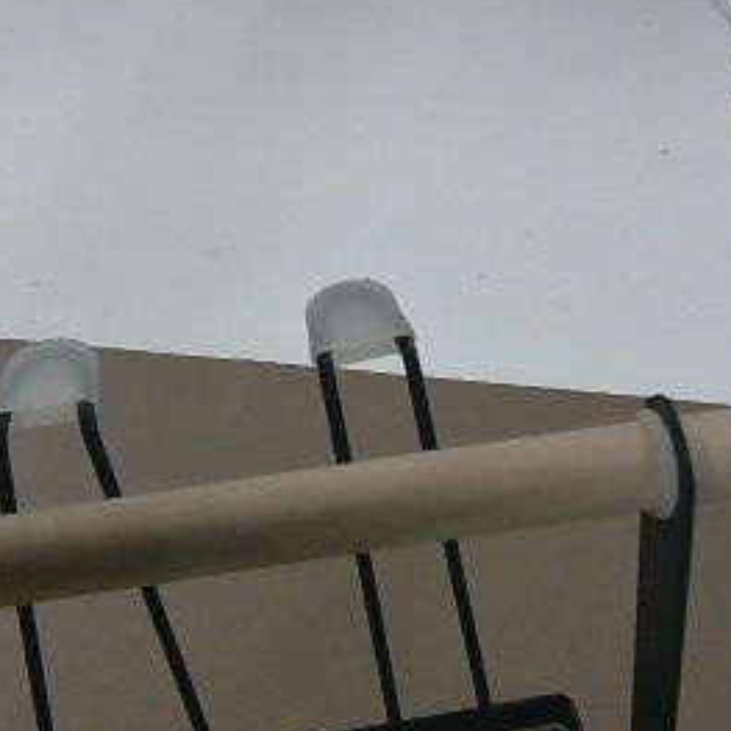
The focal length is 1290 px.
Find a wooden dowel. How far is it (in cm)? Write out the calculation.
Location: (607, 471)
Edges: (67, 508), (79, 593)
Apparent span = √((79 − 67)² + (593 − 508)²) = 86 px
Real span ≈ 1.3 cm
Distance = focal length × real span ÷ apparent span = 1290 × 1.3 ÷ 86 = 19.5 cm
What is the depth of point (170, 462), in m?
0.453
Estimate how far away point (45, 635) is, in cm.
40.0
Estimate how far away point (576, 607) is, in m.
0.391
